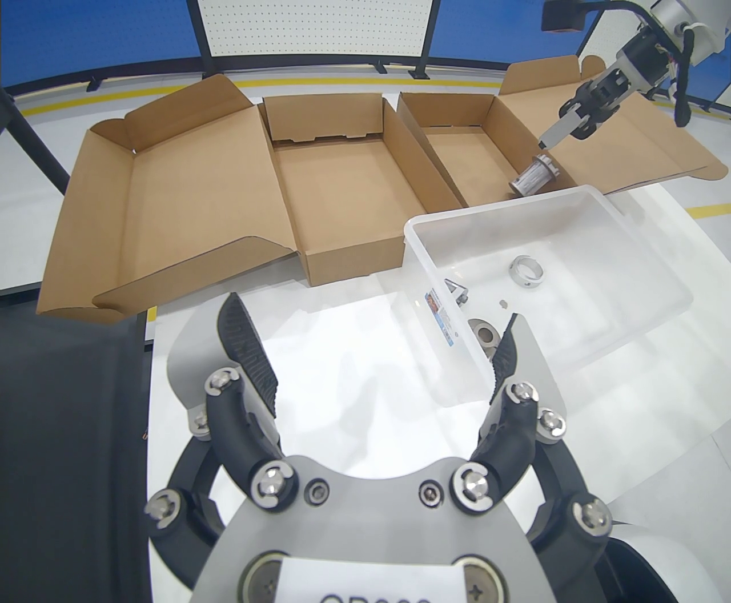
pixel (365,71) z distance from camera: 163.1 cm.
nearer the camera, pixel (108,411) or pixel (206,123): Pixel (108,411).
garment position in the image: Garment not visible.
white worktop position in the image: (342,354)
